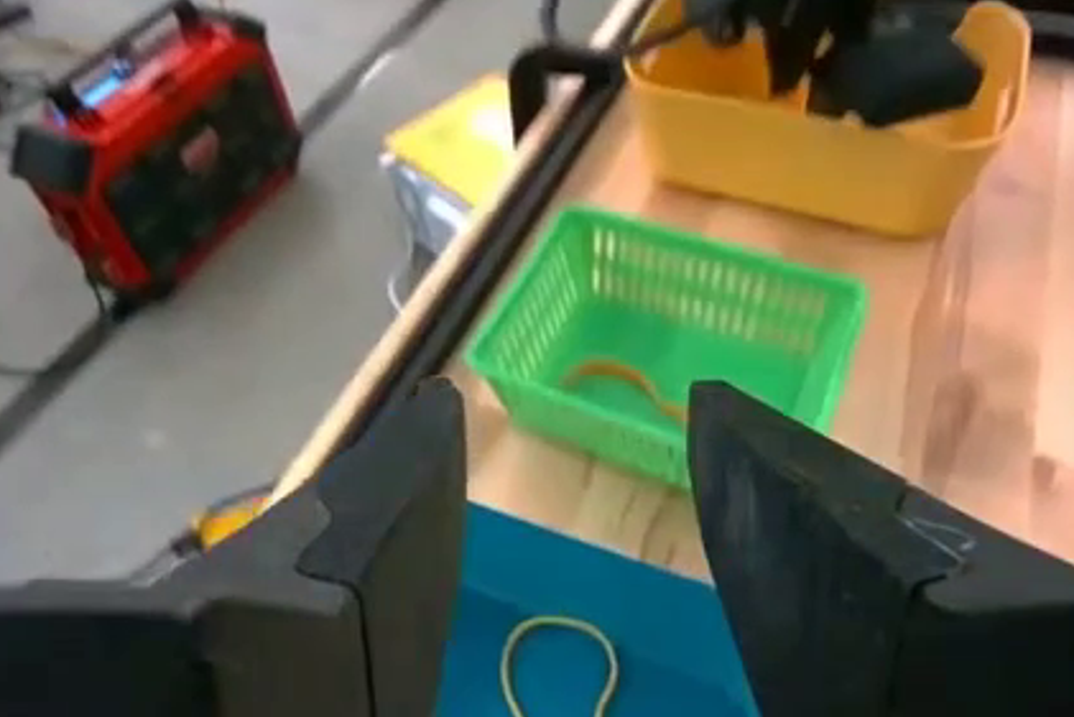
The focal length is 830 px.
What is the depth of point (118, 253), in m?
1.52
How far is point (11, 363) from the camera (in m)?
1.59
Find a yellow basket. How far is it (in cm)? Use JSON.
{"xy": [738, 146], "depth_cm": 45.2}
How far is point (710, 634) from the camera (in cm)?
29.5
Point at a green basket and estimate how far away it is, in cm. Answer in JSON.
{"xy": [646, 297], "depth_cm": 43.2}
